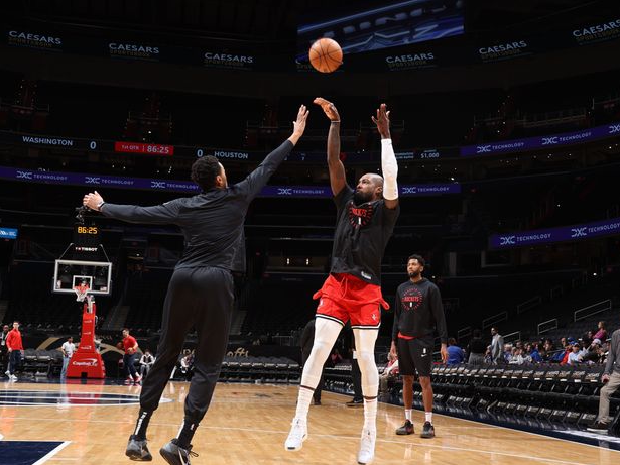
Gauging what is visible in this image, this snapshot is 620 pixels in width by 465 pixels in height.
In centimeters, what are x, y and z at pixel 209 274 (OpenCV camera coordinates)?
(-66, 28, 487)

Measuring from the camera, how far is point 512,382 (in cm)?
1311

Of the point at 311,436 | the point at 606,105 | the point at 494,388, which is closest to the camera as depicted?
the point at 311,436

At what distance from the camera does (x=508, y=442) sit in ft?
26.3

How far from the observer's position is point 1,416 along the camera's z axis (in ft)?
30.6

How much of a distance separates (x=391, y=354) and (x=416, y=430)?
7.07ft

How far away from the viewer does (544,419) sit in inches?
474

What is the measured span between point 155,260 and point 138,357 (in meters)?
13.4

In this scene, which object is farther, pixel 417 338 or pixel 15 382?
pixel 15 382

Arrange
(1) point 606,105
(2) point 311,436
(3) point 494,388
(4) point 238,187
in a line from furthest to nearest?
(1) point 606,105
(3) point 494,388
(2) point 311,436
(4) point 238,187

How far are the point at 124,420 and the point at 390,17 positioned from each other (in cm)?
3000

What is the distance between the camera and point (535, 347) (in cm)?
2111

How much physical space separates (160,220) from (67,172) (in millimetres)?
35174

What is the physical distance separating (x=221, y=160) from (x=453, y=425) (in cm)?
3059

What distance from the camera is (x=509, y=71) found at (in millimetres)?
38029

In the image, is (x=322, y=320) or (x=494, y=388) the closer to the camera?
(x=322, y=320)

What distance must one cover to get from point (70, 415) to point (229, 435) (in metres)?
2.99

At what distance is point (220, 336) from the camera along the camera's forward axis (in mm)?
4873

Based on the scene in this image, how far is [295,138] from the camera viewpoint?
548 cm

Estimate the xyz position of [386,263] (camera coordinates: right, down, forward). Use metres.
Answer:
(3.85, 1.57, 37.07)

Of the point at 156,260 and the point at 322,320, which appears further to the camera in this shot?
the point at 156,260

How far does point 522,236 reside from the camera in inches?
1310

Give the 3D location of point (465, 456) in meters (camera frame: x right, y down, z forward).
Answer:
(1.38, 1.99, 6.53)
